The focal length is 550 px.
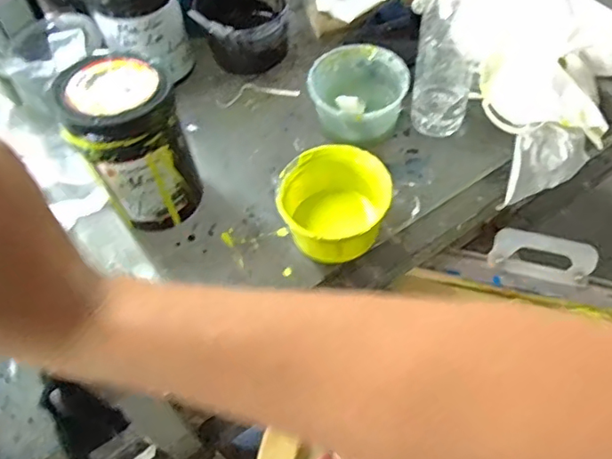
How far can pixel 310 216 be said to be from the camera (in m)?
0.615

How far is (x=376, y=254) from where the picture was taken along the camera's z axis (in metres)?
0.643

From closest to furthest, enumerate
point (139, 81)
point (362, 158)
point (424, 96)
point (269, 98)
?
point (139, 81) → point (362, 158) → point (424, 96) → point (269, 98)

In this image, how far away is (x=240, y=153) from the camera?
2.264 feet

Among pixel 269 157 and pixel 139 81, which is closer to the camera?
pixel 139 81

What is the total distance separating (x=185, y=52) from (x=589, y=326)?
2.181 ft

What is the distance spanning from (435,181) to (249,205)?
0.219 meters

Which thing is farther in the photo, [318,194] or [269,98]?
[269,98]

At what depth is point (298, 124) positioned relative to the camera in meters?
0.708

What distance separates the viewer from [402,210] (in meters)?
0.618

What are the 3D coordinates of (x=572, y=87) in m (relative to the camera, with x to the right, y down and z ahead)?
(0.318, -0.170, 0.654)

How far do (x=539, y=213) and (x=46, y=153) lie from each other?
1.346m

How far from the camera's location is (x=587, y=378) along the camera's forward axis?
19.7 cm

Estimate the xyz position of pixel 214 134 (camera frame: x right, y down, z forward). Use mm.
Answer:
(-117, -122, 705)

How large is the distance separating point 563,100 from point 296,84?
33.6 cm

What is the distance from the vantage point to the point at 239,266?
595 millimetres

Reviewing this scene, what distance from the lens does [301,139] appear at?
69.3 cm

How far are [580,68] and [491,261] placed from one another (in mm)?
262

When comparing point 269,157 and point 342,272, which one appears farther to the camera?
point 269,157

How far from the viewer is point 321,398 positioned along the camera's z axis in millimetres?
217

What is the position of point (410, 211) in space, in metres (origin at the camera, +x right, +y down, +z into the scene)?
(0.119, -0.021, 0.621)

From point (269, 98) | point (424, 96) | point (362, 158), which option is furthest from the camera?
point (269, 98)

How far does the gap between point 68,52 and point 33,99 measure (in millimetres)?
73
